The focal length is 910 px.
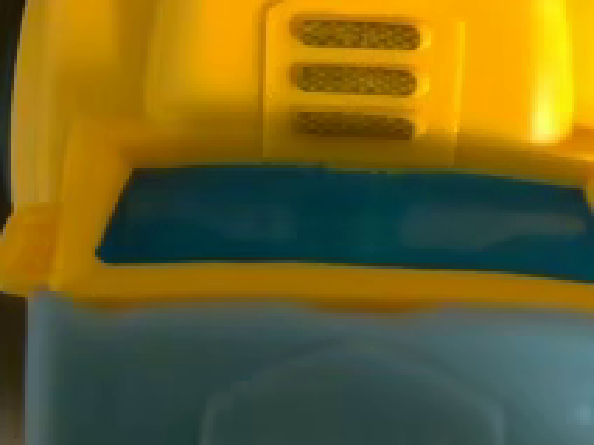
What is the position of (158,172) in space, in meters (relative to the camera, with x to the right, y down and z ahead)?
(-0.010, -0.004, 0.068)

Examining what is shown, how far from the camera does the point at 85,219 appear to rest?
0.065 m

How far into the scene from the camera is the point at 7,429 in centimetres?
13.4

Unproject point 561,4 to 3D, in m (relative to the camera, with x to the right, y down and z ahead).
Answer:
(0.020, -0.016, 0.068)

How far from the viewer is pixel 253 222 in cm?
6.4

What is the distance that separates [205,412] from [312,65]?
2.6cm

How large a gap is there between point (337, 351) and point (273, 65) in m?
0.022

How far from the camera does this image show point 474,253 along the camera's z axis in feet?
0.207

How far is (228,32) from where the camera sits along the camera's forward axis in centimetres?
6.8

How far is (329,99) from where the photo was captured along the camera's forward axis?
0.223ft

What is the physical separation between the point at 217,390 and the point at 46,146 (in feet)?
0.086

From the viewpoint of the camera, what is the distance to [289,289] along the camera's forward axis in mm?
59

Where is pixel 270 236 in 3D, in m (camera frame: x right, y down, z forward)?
(-0.002, 0.001, 0.064)

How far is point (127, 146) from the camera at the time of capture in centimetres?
7.0

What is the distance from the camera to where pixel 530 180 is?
0.068 metres
